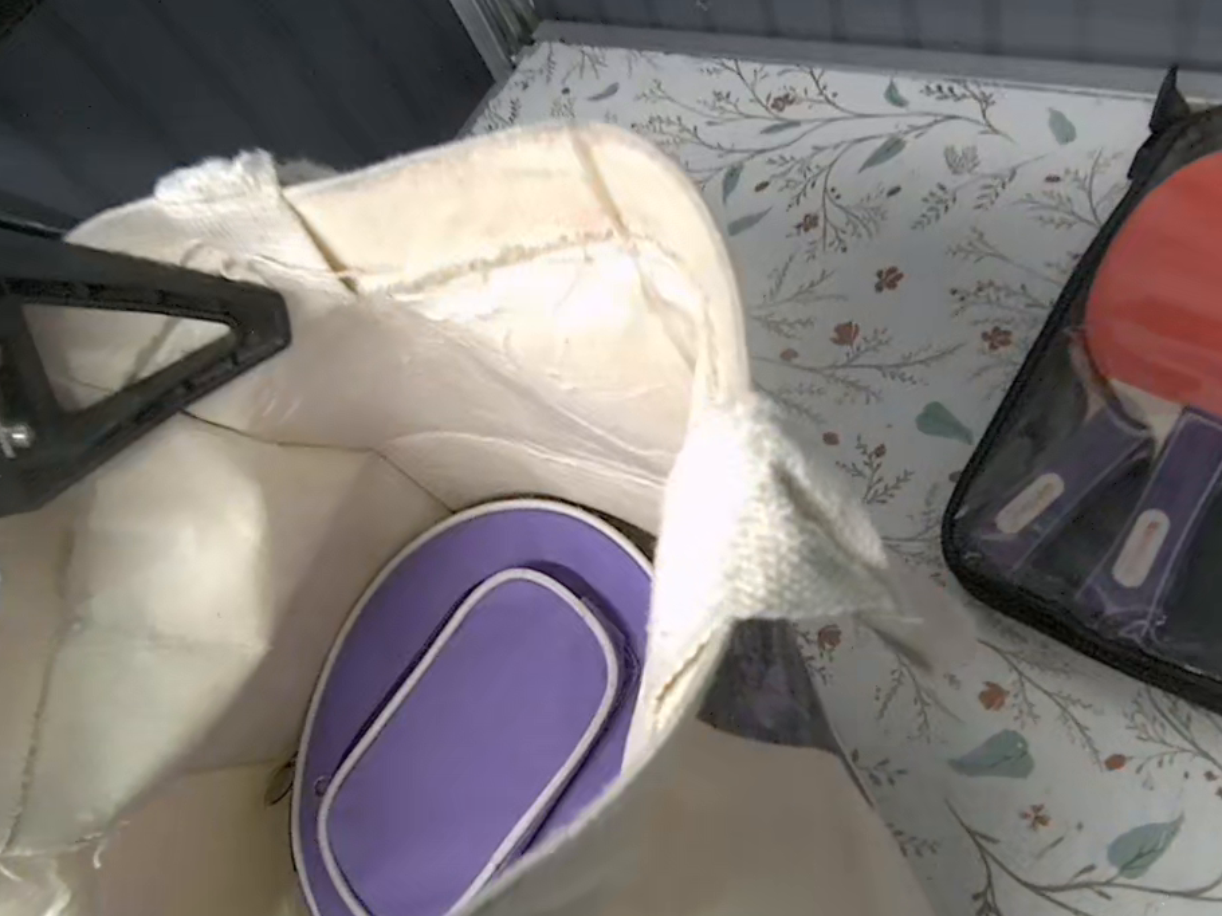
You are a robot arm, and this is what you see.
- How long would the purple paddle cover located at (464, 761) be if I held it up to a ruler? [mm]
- 133 mm
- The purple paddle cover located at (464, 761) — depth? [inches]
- 13.0 in
